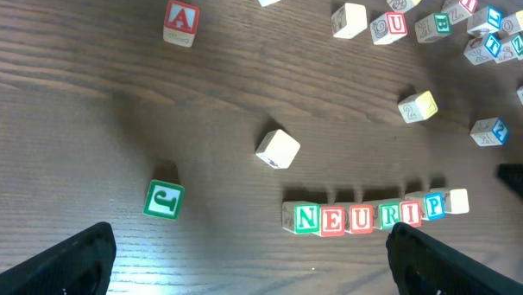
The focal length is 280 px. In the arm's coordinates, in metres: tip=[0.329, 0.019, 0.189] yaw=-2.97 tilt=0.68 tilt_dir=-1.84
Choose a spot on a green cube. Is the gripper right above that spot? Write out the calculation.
Green cube: at (165, 195)
Spot straight below the gripper: (183, 200)
Offset right in the picture ≈ -0.019 m
Offset up in the picture ≈ 0.005 m
Picture right, in the arm's axes = (cos(yaw), sin(yaw)) = (cos(-2.97), sin(-2.97)) = (-0.985, -0.171)
Picture up, in the arm's axes = (-sin(yaw), cos(yaw)) = (0.171, -0.985)
Move = offset right × picture right + offset up × picture up = -0.019 × (-0.985, -0.171) + 0.005 × (0.171, -0.985) = (0.020, -0.002) m
Goal = tip + move = (0.329, 0.019) + (0.020, -0.002) = (0.349, 0.017) m
Length of the move = √(0.020² + (-0.002)²) = 0.02010 m
Lined up (within 0.02 m)? 0.02010 ≥ 0.02, so no
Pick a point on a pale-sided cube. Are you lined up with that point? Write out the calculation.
Pale-sided cube: at (349, 18)
Spot straight below the gripper: (183, 200)
Offset right in the picture ≈ 0.181 m
Offset up in the picture ≈ 0.212 m
Picture right, in the arm's axes = (cos(yaw), sin(yaw)) = (cos(-2.97), sin(-2.97)) = (-0.985, -0.171)
Picture up, in the arm's axes = (-sin(yaw), cos(yaw)) = (0.171, -0.985)
Move = offset right × picture right + offset up × picture up = 0.181 × (-0.985, -0.171) + 0.212 × (0.171, -0.985) = (-0.142, -0.240) m
Goal = tip + move = (0.329, 0.019) + (-0.142, -0.240) = (0.187, -0.221) m
Length of the move = √((-0.142)² + (-0.240)²) = 0.279 m
Lined up (within 0.02 m)? 0.279 ≥ 0.02, so no
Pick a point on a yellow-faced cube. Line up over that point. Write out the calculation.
Yellow-faced cube: at (418, 107)
Spot straight below the gripper: (183, 200)
Offset right in the picture ≈ 0.286 m
Offset up in the picture ≈ 0.114 m
Picture right, in the arm's axes = (cos(yaw), sin(yaw)) = (cos(-2.97), sin(-2.97)) = (-0.985, -0.171)
Picture up, in the arm's axes = (-sin(yaw), cos(yaw)) = (0.171, -0.985)
Move = offset right × picture right + offset up × picture up = 0.286 × (-0.985, -0.171) + 0.114 × (0.171, -0.985) = (-0.262, -0.161) m
Goal = tip + move = (0.329, 0.019) + (-0.262, -0.161) = (0.067, -0.142) m
Length of the move = √((-0.262)² + (-0.161)²) = 0.308 m
Lined up already (within 0.02 m)? 0.308 ≥ 0.02, so no
